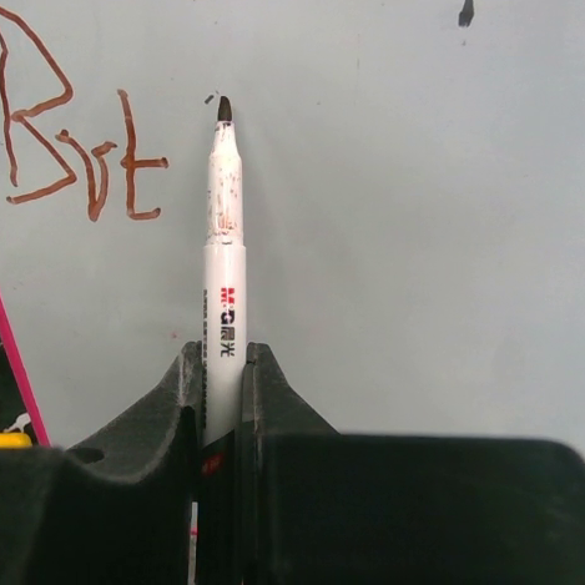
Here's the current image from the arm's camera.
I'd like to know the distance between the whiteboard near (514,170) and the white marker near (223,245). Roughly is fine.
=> Roughly 8 centimetres.
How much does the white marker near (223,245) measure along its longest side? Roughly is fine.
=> Maybe 8 centimetres.
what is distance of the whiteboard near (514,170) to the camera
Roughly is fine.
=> Looks like 14 centimetres.
